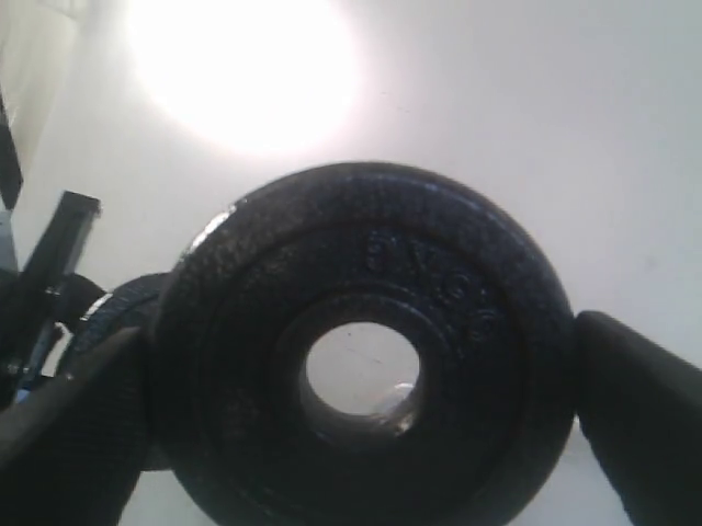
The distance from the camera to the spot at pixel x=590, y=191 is 211 mm.
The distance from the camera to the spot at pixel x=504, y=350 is 101 mm.
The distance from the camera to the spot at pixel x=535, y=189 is 228 mm.
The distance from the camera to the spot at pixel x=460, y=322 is 100 mm.
